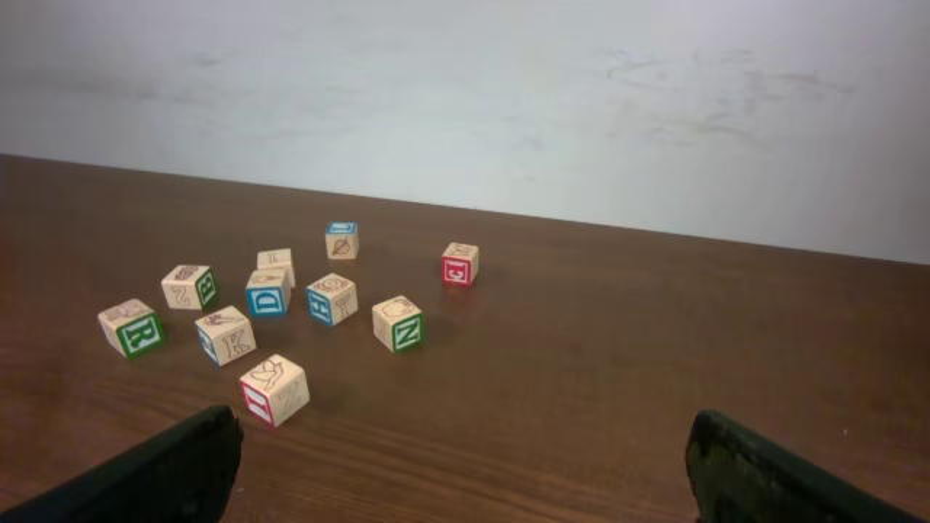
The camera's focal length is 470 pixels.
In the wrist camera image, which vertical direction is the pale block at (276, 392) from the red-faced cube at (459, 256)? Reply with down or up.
down
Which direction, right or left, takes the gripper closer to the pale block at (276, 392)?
left
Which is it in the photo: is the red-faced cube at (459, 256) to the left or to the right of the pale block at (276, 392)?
right
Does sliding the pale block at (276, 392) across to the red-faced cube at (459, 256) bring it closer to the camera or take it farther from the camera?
farther
